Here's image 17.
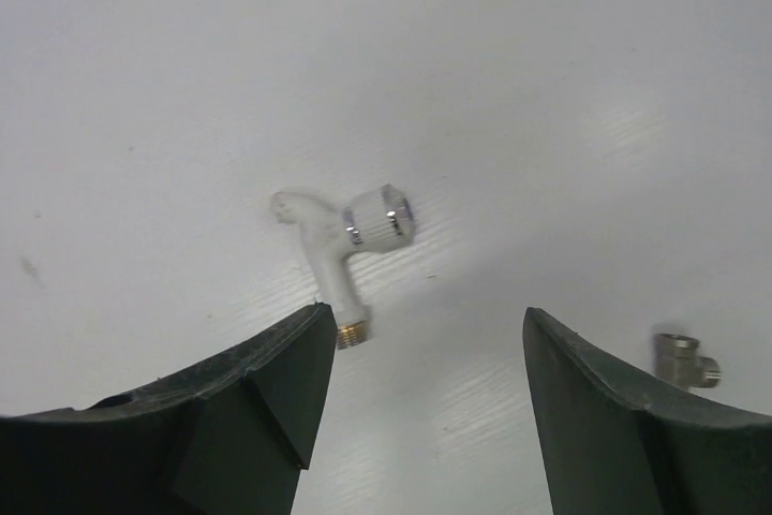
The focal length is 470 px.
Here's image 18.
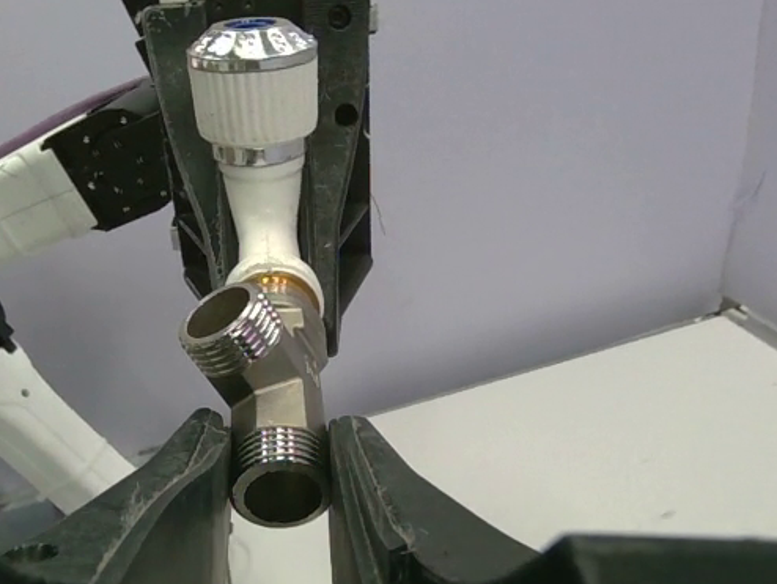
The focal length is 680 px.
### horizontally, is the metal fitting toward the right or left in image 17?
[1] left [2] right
[2]

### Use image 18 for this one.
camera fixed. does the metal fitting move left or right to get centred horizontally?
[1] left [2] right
[2]

